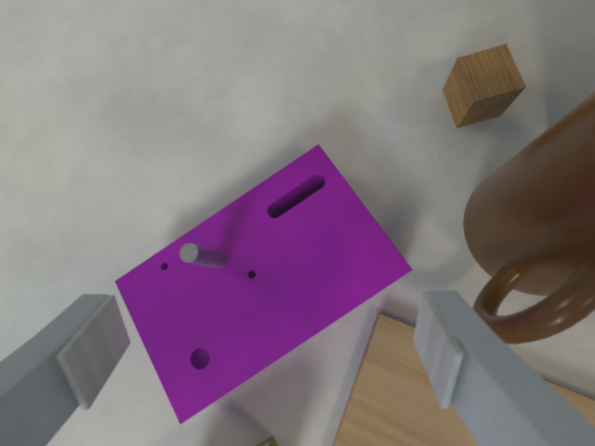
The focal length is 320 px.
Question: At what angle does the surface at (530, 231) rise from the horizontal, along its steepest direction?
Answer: approx. 90°

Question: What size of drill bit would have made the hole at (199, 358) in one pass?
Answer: approx. 1 centimetre

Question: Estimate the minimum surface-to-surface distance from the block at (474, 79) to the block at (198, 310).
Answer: approx. 8 centimetres

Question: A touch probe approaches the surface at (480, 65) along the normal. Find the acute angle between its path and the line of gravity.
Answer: approx. 0°

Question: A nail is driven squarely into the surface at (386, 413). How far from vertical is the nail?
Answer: approx. 0°

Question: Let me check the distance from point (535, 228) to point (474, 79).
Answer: approx. 10 centimetres

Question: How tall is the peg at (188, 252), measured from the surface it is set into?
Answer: approx. 3 centimetres

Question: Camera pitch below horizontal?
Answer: approx. 75°

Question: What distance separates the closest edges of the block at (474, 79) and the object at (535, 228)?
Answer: approx. 3 centimetres

